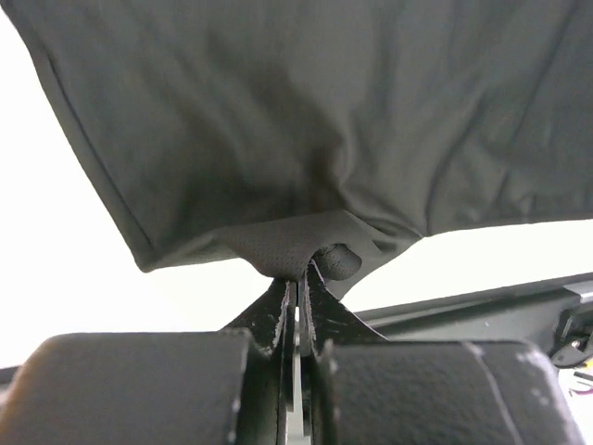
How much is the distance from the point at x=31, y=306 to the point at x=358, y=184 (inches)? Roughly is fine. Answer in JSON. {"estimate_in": 7}
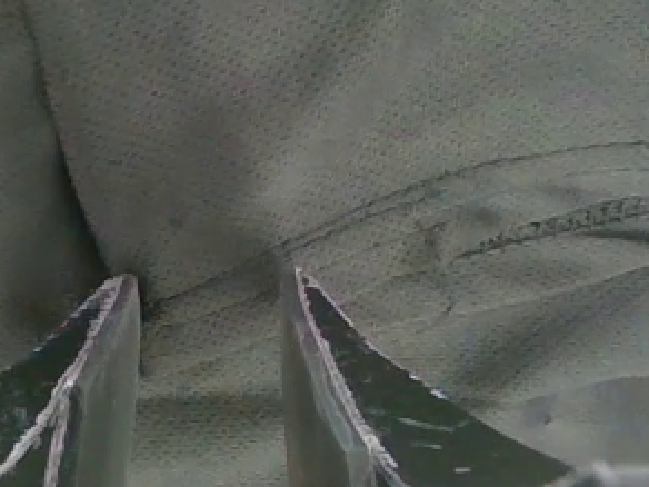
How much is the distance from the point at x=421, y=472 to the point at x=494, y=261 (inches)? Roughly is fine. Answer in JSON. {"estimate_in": 4}
